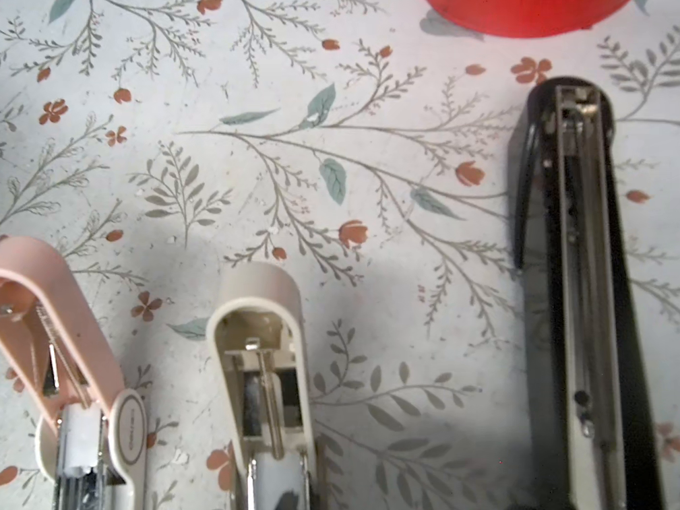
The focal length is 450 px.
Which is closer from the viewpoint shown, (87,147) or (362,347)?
(362,347)

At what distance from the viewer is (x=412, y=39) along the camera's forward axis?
0.238 metres

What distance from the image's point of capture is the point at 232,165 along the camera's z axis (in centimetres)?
20.5

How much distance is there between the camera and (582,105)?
17.6 centimetres

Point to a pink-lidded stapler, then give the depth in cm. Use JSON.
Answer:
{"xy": [83, 447], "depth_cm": 13.0}

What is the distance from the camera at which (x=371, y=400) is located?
0.158 meters

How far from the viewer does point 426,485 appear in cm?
14.6

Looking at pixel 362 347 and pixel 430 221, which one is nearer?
pixel 362 347

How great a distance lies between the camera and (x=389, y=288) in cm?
17.7

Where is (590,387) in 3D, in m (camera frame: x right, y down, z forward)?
(0.067, 0.035, 0.138)

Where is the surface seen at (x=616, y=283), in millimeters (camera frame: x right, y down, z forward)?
(78, 9, 148)

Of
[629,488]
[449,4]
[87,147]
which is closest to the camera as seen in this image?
[629,488]

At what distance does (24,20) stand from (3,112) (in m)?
0.074

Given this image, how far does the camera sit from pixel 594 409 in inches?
5.34

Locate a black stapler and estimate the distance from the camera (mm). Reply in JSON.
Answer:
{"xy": [587, 306], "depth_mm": 145}

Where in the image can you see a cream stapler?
[265, 369]

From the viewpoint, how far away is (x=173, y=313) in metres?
0.172

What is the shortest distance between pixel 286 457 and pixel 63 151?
0.185 metres

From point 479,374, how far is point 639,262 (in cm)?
7.0

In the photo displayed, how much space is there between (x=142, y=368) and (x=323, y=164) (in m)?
0.111
